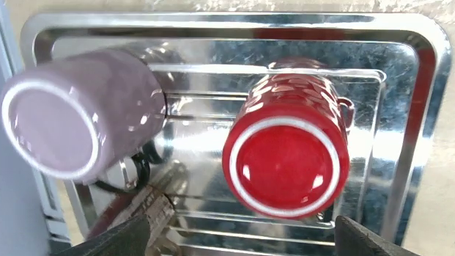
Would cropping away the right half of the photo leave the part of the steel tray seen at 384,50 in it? no
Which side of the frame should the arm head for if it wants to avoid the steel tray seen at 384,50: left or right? left
